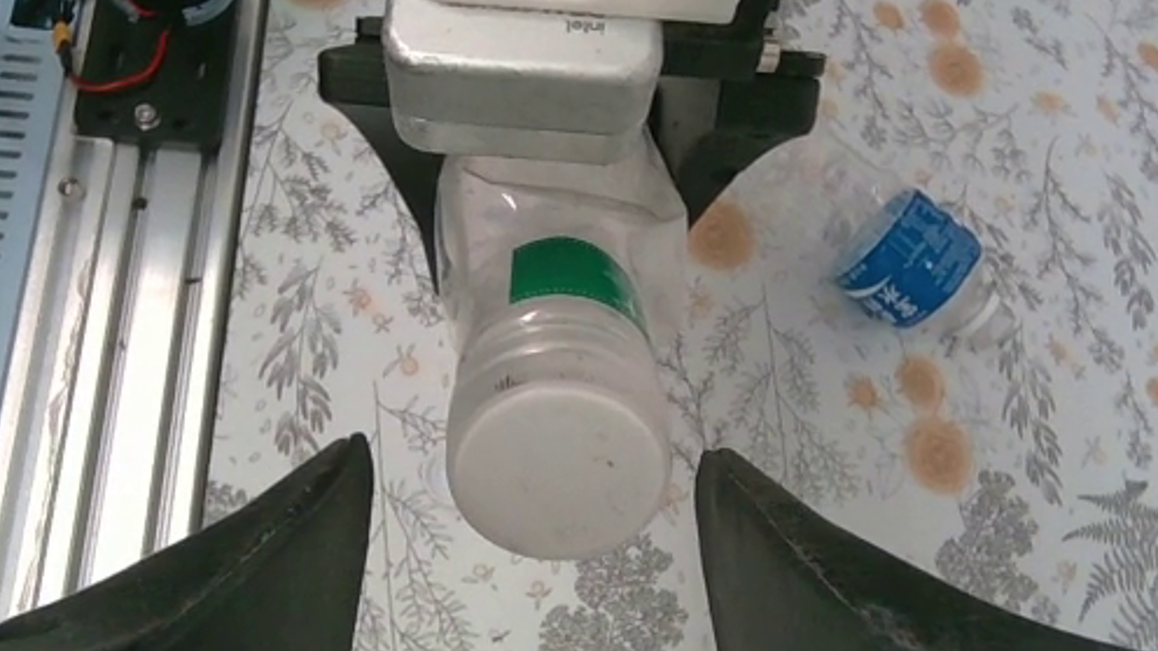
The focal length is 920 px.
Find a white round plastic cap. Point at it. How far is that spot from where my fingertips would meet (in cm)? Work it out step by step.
Where the fingertips would meet: at (533, 467), depth ≈ 14.9 cm
White round plastic cap: at (556, 467), depth ≈ 15.7 cm
Ahead = object depth - fingertip depth = 15.7 - 14.9 = 0.8 cm
Right of the fingertips ≈ 0.4 cm
Down from the fingertips ≈ 0.1 cm
Total distance = √(ahead² + right² + down²) = √(0.8² + 0.4² + 0.1²) = 0.9 cm
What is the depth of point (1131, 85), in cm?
62.4
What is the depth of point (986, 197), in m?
0.567
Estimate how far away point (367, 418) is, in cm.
44.5
